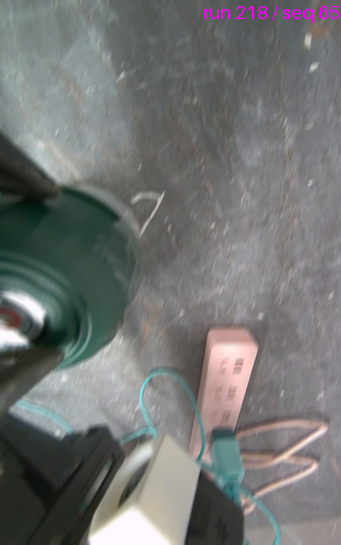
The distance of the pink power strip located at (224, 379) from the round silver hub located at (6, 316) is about 21.1 cm.
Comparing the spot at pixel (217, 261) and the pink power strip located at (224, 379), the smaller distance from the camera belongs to the spot at pixel (217, 261).
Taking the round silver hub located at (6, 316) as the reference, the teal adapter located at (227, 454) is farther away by 16.6 cm.
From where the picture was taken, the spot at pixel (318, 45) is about 14.2 cm away.
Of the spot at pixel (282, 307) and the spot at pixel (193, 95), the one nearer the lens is the spot at pixel (193, 95).
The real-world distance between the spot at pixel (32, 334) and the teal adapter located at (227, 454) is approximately 26.6 cm.
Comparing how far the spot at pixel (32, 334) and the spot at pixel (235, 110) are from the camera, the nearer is the spot at pixel (32, 334).
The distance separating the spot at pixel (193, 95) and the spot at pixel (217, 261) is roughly 12.4 cm.
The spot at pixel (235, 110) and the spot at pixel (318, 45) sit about 5.7 cm from each other.
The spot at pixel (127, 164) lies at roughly 16.8 cm from the camera.
